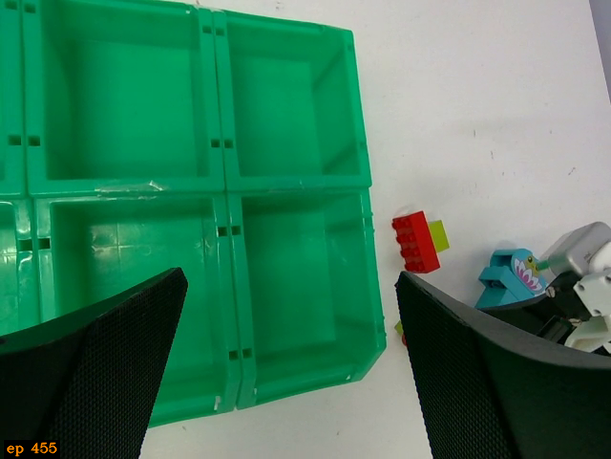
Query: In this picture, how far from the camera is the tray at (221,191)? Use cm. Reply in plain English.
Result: Roughly 26.7 cm.
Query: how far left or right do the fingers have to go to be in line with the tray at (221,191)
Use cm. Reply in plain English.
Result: I'd say 5.5 cm left.
